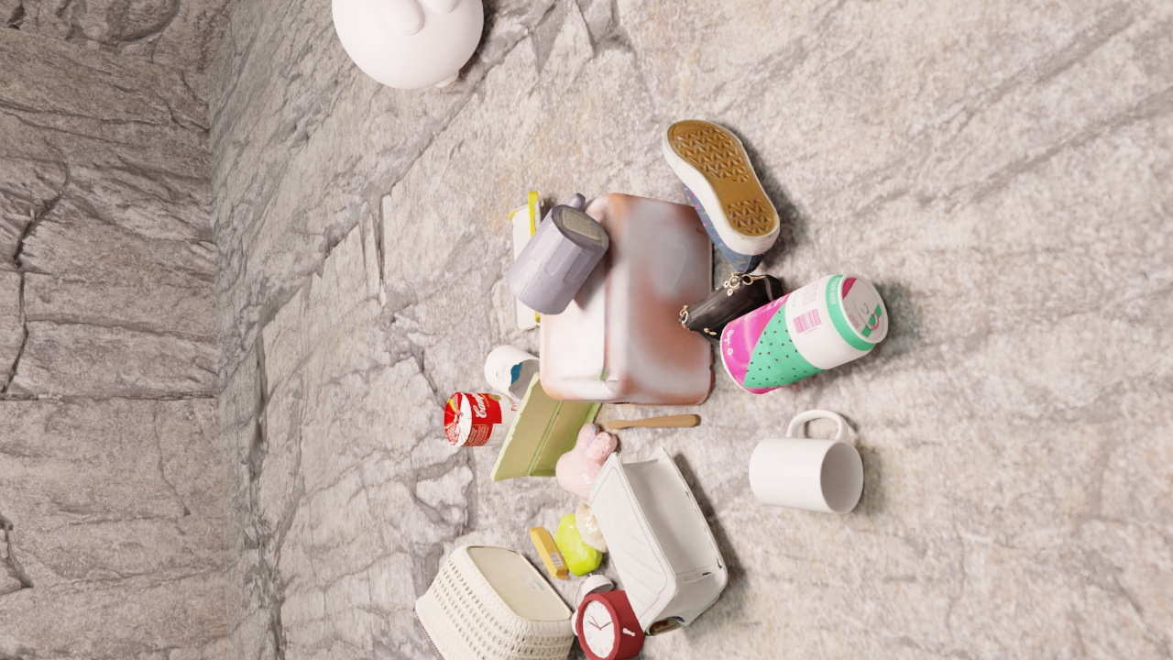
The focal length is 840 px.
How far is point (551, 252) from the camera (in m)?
0.95
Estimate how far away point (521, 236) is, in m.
1.33
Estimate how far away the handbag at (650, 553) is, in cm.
104.2
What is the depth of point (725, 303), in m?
0.94
